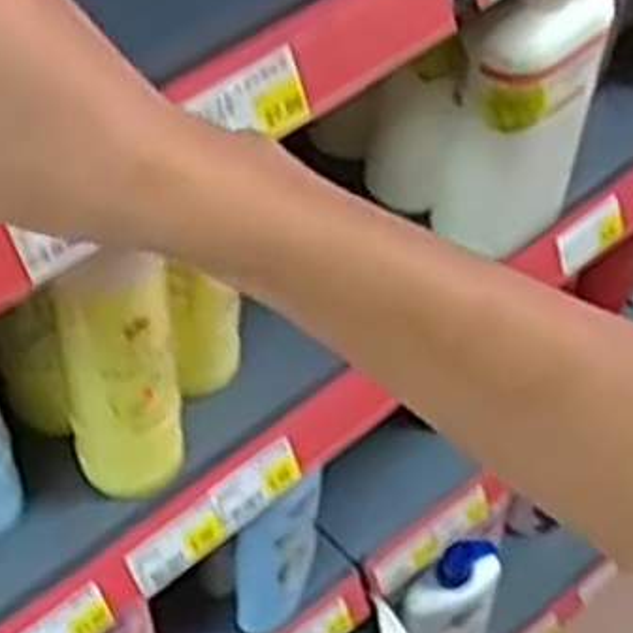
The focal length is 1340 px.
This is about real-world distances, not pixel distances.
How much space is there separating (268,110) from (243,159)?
0.635 feet

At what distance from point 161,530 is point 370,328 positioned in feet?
1.386

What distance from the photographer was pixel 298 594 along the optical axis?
40.34 inches

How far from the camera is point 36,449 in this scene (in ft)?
2.506

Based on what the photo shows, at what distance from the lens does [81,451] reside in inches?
29.30

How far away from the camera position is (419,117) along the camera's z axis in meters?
0.839

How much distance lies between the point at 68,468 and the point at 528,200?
1.078ft

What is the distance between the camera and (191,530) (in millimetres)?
770

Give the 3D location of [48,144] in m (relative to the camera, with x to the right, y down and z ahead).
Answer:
(-0.068, -0.043, 0.345)

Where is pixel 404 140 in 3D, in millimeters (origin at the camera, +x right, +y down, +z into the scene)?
(56, -111, 862)

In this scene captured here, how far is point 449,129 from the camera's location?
2.712 feet

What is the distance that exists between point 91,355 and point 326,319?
1.017 ft

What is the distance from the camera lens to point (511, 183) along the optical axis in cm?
82.3

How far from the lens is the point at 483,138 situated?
811 mm

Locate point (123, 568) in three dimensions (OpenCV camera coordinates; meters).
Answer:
(-0.108, 0.140, 0.744)

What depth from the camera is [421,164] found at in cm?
86.5
